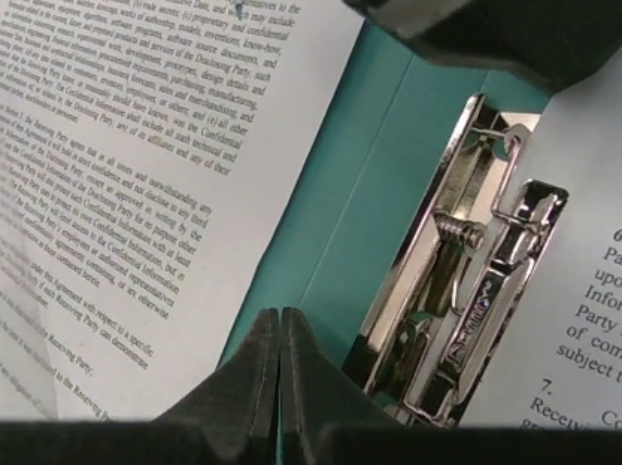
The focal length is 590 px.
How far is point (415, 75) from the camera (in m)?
0.154
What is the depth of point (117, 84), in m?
0.216
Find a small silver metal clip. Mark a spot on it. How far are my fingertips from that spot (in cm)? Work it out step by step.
Where the fingertips would meet: pixel (281, 323), depth ≈ 14.9 cm
Small silver metal clip: pixel (424, 349), depth ≈ 13.8 cm
Forward = object depth - fingertip depth = 13.8 - 14.9 = -1.1 cm
Right of the fingertips ≈ 3.4 cm
Down from the fingertips ≈ 0.5 cm
Total distance = sqrt(forward^2 + right^2 + down^2) = sqrt((-1.1)^2 + 3.4^2 + 0.5^2) = 3.6 cm
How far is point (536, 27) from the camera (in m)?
0.101
